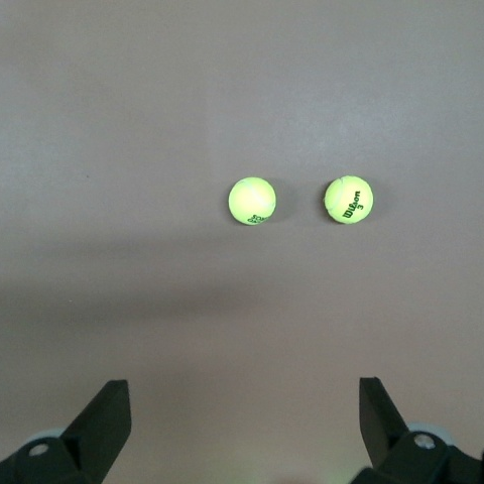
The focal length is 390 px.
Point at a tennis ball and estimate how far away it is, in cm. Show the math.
Pixel: (251, 201)
Edges: (252, 177), (252, 224)
Size in the image = 224 − 177 = 47 px
True size ≈ 6.4 cm
Distance from the camera = focal length × true size / size in the image = 390 × 6.4 / 47 = 53.1 cm
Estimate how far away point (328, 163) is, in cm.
58.2
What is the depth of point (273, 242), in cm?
60.4
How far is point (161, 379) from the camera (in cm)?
64.5
